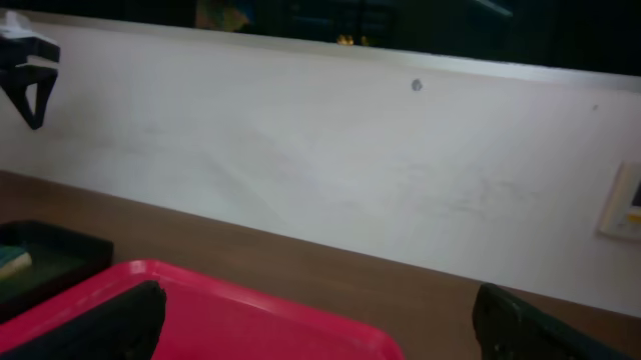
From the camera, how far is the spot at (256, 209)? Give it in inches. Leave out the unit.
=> 27.1
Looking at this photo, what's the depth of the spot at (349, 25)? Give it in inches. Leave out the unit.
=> 24.5
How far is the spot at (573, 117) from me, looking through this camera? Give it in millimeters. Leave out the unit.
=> 519
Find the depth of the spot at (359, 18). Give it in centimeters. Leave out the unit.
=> 61.7
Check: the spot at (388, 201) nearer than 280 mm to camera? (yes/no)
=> No.
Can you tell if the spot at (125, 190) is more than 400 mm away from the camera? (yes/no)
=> Yes.
